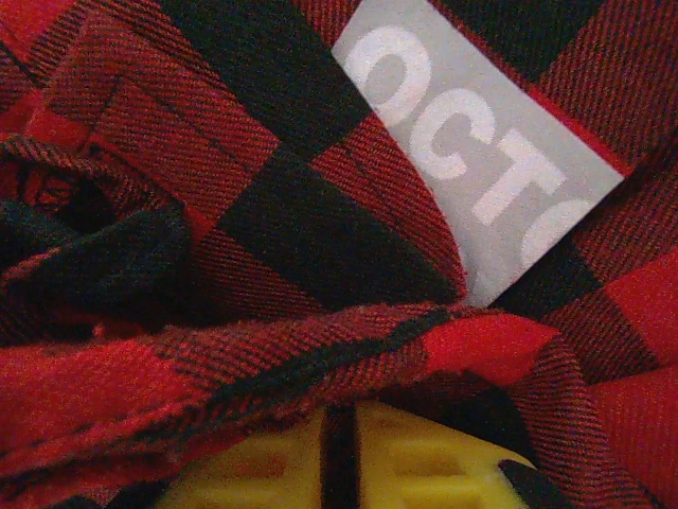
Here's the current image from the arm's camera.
Operator: depth from camera for the point at (77, 108)
Robot: 9.0 cm
Operator: What's the distance to the grey label seen at (482, 159) from the camera position?
Robot: 7.9 cm
Operator: Looking at this photo, what's the depth of the red-and-black plaid shirt seen at (265, 223)?
Robot: 8.4 cm
Operator: Along the viewing direction, how far away is the point at (394, 243)?
Robot: 8.3 cm
Operator: Give the depth of the point at (176, 148) relative to the camera.
Robot: 8.9 cm
